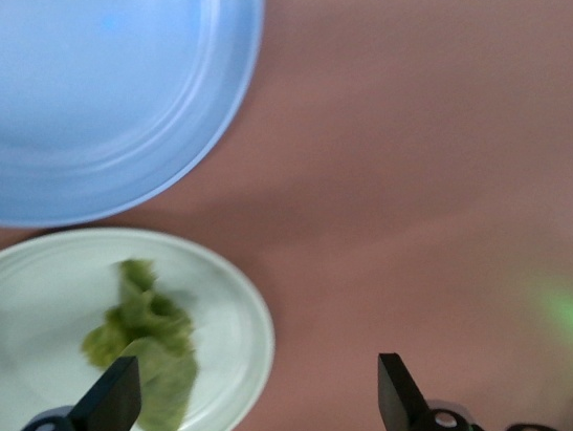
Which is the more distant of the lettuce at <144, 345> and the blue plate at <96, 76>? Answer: the lettuce
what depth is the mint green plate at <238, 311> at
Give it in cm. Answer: 26.6 cm
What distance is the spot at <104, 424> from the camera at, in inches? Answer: 4.7 in
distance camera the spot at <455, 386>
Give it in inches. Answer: 15.8 in
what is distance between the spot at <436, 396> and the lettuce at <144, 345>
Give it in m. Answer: 0.302 m
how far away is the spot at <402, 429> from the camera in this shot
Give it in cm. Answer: 11.7 cm
